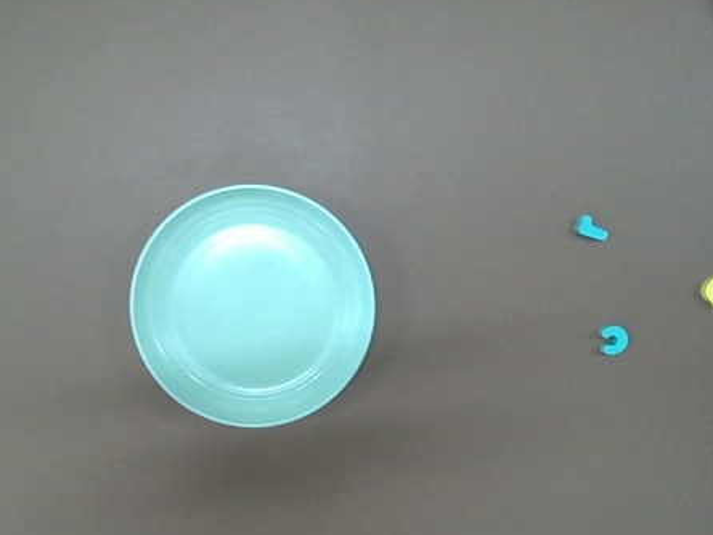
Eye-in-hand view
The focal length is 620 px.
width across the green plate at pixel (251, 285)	19.5cm.
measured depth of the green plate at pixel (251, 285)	51.7cm.
